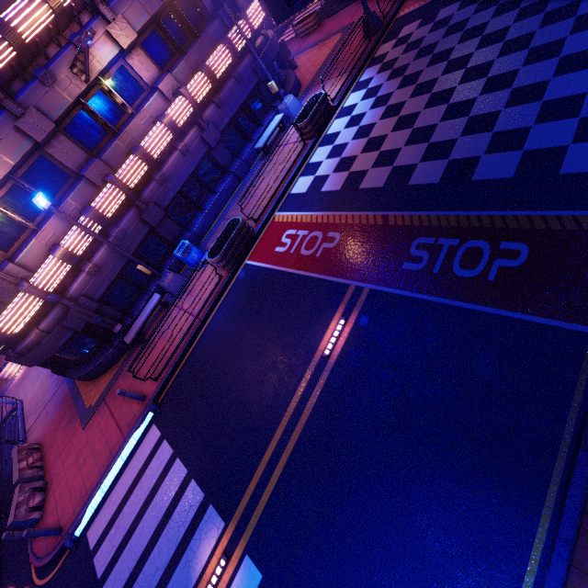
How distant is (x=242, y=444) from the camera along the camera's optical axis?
7.97 meters

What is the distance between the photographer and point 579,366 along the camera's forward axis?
496 centimetres

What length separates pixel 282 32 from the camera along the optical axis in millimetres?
29922

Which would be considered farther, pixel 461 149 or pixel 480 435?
pixel 461 149

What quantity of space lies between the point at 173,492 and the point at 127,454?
305cm

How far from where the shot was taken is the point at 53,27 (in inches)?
395

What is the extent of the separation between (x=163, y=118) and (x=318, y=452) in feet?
45.1

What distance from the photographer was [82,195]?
11.7 metres

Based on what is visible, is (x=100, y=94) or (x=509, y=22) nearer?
(x=509, y=22)

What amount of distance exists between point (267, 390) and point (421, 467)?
4.29m

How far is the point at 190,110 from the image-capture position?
519 inches

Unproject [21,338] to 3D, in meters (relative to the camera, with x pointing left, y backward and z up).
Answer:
(10.94, -11.80, -1.79)

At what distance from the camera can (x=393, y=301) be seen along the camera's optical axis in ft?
24.7

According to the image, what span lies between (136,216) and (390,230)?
1093 centimetres

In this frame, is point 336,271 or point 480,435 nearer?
point 480,435

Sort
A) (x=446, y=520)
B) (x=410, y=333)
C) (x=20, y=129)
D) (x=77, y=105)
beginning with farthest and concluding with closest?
(x=77, y=105), (x=20, y=129), (x=410, y=333), (x=446, y=520)

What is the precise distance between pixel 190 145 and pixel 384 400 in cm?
1402

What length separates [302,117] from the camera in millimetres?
14078

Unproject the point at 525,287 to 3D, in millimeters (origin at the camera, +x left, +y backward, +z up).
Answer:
(-4731, -6020, 141)

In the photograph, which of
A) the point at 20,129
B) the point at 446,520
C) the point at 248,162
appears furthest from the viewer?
the point at 248,162

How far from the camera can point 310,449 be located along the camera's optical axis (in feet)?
22.4

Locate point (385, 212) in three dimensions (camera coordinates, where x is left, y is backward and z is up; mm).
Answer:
(-2883, -9273, 2565)

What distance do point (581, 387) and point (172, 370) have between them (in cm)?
1144
